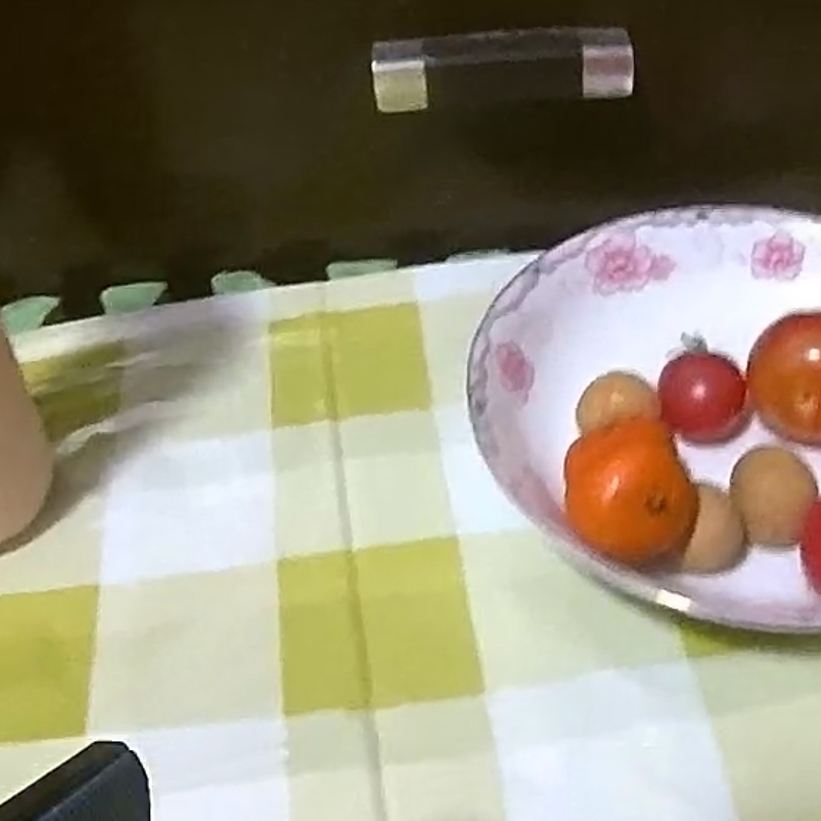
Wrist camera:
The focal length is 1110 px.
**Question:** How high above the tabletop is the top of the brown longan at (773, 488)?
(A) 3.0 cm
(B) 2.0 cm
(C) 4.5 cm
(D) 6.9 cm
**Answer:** A

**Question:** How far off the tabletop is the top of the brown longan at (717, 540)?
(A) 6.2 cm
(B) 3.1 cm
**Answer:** B

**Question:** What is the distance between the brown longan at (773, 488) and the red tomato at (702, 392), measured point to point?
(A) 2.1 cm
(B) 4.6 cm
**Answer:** B

